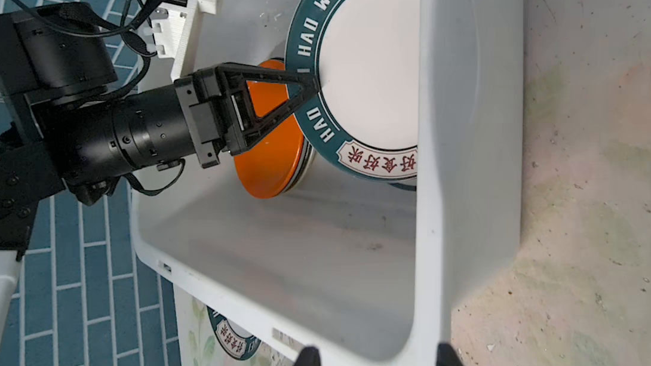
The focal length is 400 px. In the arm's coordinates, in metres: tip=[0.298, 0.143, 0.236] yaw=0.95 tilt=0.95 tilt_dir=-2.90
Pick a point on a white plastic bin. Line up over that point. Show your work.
White plastic bin: at (432, 71)
Spot straight below the gripper: (629, 245)
Gap right in the picture ≈ -0.034 m
Gap up in the picture ≈ 0.084 m
Picture right, in the arm's axes = (cos(yaw), sin(yaw)) = (cos(0.95), sin(0.95)) = (0.582, 0.813)
Picture up, in the arm's axes = (-sin(yaw), cos(yaw)) = (-0.813, 0.582)
Move = gap right × picture right + gap up × picture up = -0.034 × (0.582, 0.813) + 0.084 × (-0.813, 0.582) = (-0.088, 0.021) m
Target = tip + move = (0.298, 0.143) + (-0.088, 0.021) = (0.210, 0.164) m
Length of the move = √((-0.088)² + 0.021²) = 0.090 m
Lined up to begin with (within 0.02 m)? 0.090 ≥ 0.02, so no
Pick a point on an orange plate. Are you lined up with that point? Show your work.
Orange plate: at (268, 163)
Spot straight below the gripper: (629, 245)
Gap right in the picture ≈ -0.349 m
Gap up in the picture ≈ 0.054 m
Picture right, in the arm's axes = (cos(yaw), sin(yaw)) = (cos(0.95), sin(0.95)) = (0.582, 0.813)
Picture up, in the arm's axes = (-sin(yaw), cos(yaw)) = (-0.813, 0.582)
Move = gap right × picture right + gap up × picture up = -0.349 × (0.582, 0.813) + 0.054 × (-0.813, 0.582) = (-0.247, -0.252) m
Target = tip + move = (0.298, 0.143) + (-0.247, -0.252) = (0.051, -0.109) m
Length of the move = √((-0.247)² + (-0.252)²) = 0.353 m
Lined up (within 0.02 m)? 0.353 ≥ 0.02, so no
